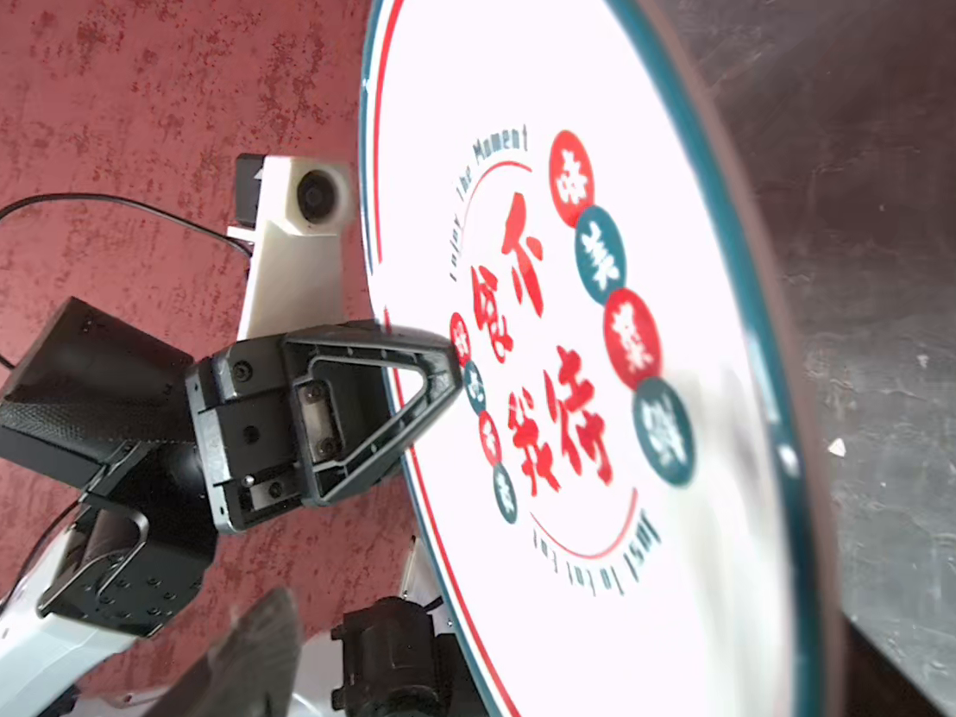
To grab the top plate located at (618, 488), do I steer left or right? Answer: Right.
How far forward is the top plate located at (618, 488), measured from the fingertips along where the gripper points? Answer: Around 0.032m.
